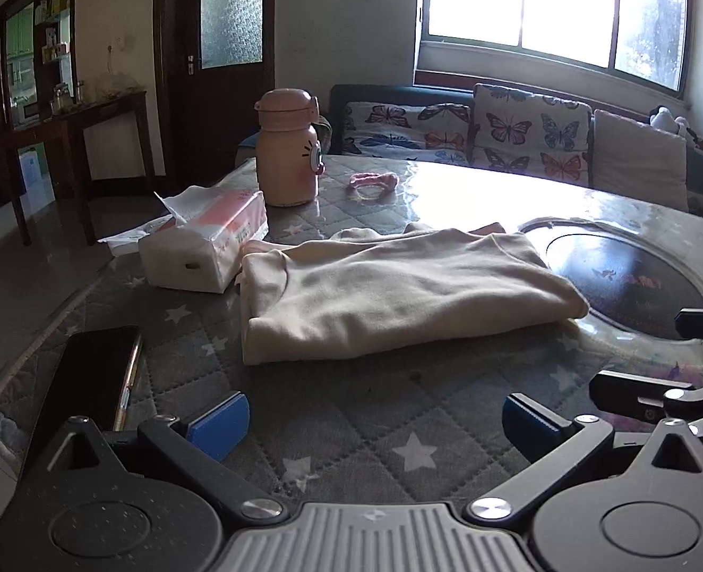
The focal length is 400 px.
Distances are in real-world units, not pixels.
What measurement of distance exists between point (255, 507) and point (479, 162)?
1943 mm

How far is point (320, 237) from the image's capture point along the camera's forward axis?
1.445 feet

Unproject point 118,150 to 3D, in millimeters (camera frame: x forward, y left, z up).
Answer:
(2456, 1760, 1022)

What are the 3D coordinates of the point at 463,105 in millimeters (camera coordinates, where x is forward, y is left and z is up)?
(1765, -544, 905)

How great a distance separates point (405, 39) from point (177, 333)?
2073 mm

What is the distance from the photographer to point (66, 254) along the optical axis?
76.95 inches

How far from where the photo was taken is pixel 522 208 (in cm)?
54.2

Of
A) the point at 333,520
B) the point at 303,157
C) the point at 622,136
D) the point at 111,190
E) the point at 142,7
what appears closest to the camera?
the point at 333,520

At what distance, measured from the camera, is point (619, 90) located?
2.07 m

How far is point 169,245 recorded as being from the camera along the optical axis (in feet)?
1.06

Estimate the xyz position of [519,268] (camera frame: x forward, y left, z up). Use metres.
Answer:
(0.334, -0.151, 0.017)

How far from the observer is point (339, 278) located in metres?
0.33

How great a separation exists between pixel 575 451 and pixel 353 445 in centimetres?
16.3

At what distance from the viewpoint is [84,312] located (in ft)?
1.05

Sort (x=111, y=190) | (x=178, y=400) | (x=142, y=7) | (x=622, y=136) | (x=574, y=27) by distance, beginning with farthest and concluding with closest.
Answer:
(x=111, y=190)
(x=574, y=27)
(x=142, y=7)
(x=622, y=136)
(x=178, y=400)

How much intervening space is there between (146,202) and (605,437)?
2.98 metres

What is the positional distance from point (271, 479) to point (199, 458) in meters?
0.14

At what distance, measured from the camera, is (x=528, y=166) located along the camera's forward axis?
66.80 inches

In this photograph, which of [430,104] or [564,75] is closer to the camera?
[430,104]

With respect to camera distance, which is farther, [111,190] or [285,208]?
[111,190]

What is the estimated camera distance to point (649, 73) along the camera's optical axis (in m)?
2.01

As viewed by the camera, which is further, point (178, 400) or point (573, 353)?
point (573, 353)

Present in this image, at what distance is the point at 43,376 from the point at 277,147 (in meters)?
0.37
